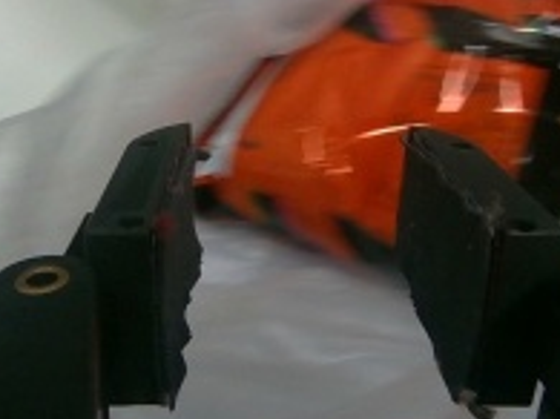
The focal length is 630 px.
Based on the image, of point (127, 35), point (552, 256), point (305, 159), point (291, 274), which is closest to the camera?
point (552, 256)

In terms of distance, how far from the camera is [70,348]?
61 mm

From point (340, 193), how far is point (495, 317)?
0.120 meters

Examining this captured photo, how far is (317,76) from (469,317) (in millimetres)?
142

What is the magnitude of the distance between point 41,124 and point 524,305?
23.4 centimetres

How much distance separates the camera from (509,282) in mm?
74

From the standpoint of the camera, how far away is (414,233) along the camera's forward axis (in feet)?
0.316

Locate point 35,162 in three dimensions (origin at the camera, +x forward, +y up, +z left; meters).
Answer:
(0.251, 0.020, 0.101)

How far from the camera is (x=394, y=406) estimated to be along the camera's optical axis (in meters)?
0.201

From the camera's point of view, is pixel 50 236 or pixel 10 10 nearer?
pixel 50 236

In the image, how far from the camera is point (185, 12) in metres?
0.222

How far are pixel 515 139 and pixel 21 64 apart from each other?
22.0cm

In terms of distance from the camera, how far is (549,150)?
0.186m

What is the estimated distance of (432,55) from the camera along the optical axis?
20.4cm

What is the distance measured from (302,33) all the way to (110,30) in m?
0.124

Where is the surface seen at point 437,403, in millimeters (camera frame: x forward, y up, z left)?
(202, -60, -49)

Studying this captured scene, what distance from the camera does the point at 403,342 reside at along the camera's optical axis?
0.695ft

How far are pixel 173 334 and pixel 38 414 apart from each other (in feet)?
0.106

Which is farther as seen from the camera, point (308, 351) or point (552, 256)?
point (308, 351)

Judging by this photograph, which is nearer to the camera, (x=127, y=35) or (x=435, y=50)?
(x=435, y=50)

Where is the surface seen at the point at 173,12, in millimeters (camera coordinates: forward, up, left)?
(220, 72, 39)

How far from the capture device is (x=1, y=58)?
0.285 m

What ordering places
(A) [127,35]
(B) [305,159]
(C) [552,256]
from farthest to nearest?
(A) [127,35], (B) [305,159], (C) [552,256]
